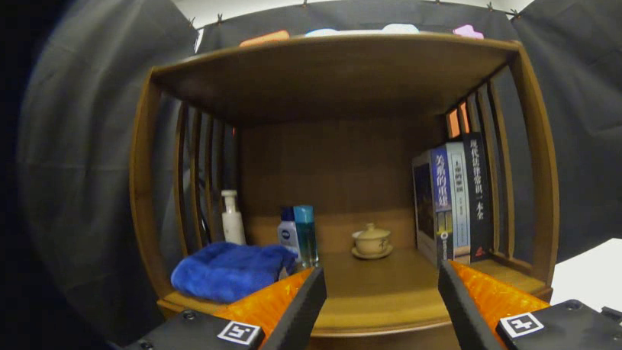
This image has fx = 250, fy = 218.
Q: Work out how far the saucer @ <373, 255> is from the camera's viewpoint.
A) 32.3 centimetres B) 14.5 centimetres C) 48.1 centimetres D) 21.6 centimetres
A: C)
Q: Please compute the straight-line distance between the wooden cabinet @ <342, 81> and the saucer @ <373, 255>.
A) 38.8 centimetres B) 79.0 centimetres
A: A)
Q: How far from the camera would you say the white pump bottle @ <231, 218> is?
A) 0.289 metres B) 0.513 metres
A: B)
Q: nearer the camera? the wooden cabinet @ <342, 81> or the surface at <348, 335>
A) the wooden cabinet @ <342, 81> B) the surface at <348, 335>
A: B)
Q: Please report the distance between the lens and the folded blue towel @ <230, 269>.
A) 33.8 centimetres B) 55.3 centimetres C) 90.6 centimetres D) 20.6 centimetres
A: A)
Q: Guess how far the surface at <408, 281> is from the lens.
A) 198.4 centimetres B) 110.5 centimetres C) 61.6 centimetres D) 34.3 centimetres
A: D)
